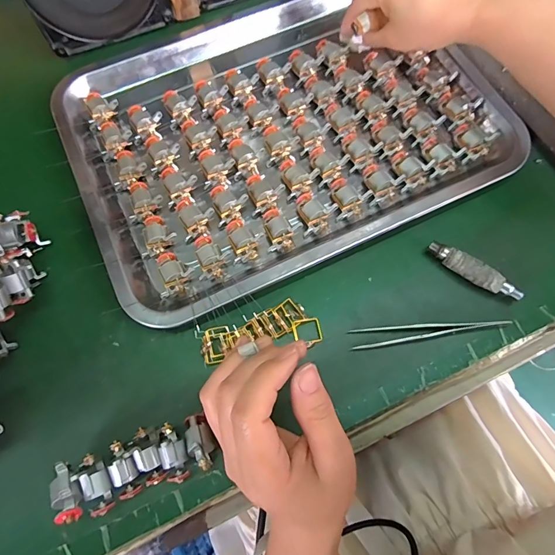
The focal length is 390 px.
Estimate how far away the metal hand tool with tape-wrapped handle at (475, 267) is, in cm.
29.1
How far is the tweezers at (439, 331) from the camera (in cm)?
27.9
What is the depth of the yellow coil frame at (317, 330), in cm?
28.1
